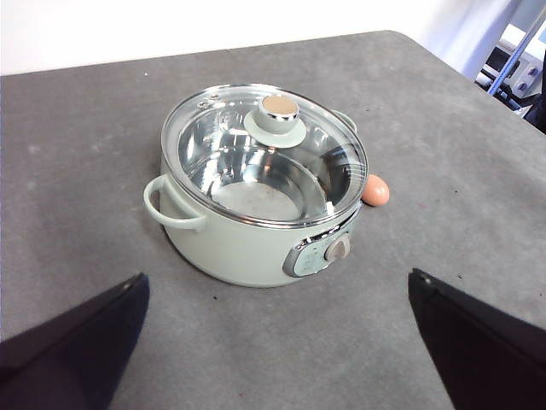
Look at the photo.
Need to know the nearer one: the spot at (221, 93) or the spot at (370, 184). Tell me briefly.
Answer: Should be the spot at (221, 93).
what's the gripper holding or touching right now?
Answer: It isn't holding or touching any object.
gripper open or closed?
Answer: The gripper is open, with its two dark fingers wide apart.
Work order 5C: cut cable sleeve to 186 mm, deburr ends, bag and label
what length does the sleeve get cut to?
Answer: 186 mm
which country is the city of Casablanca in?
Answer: Casablanca is in Morocco.
I'm trying to tell which is farther from the camera, the spot at (91, 166) or the pot at (246, 240). Tell me briefly.
Answer: The spot at (91, 166) is further away.
How far does the spot at (346, 356) sit from the pot at (246, 240)? Tell me briefly.
Answer: Roughly 18.6 cm.
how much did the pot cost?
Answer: Can't tell from the photo.
What's the straight distance from the spot at (368, 266) over to the spot at (370, 184)? Tell me briefly.
Answer: My estimate is 13.9 cm.
